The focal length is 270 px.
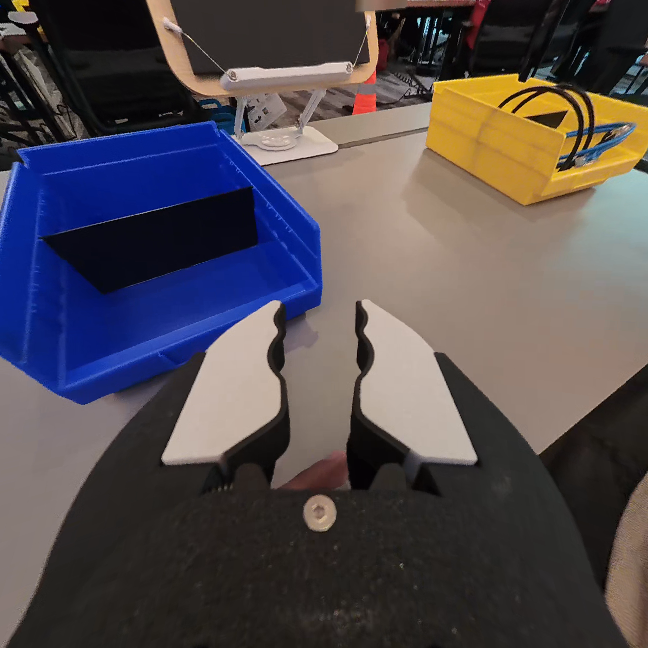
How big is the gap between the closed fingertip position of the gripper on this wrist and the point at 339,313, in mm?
150

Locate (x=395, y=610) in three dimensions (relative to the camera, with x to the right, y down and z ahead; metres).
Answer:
(0.010, 0.041, 0.039)

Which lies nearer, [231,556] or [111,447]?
[231,556]

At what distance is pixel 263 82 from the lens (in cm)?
40.2

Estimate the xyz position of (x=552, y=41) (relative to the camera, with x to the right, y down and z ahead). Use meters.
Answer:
(2.080, -2.571, 2.473)

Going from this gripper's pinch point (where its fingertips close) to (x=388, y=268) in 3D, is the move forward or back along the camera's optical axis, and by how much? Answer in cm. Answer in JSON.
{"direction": "forward", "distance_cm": 19.5}

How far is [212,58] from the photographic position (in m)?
0.373

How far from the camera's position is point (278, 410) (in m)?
0.073

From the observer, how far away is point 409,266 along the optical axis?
34.2cm

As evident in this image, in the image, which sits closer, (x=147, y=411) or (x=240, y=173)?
(x=147, y=411)

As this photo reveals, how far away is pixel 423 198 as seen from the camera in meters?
0.446

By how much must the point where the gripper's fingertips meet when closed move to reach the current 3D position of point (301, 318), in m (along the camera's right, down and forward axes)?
(-0.022, 0.003, 0.145)

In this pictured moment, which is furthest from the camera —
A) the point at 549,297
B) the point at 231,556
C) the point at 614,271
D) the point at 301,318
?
the point at 614,271

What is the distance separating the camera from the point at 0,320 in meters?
0.161

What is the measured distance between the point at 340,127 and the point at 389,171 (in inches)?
9.78

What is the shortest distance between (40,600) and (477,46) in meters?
3.360

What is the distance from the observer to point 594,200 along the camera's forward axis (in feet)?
1.467

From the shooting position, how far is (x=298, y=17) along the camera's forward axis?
1.309ft

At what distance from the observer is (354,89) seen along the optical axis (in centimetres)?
341.5

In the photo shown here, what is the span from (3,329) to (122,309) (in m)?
0.131

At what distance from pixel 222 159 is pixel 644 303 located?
542mm

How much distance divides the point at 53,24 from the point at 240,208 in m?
1.564

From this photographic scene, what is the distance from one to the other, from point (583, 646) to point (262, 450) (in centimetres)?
6.1

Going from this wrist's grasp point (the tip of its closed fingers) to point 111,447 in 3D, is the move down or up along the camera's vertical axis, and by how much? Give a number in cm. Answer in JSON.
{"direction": "down", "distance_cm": 3.9}

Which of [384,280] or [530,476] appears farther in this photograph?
[384,280]

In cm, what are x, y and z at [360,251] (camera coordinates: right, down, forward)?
(4.9, -9.6, 35.8)

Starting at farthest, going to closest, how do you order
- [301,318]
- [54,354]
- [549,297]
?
[549,297] → [301,318] → [54,354]
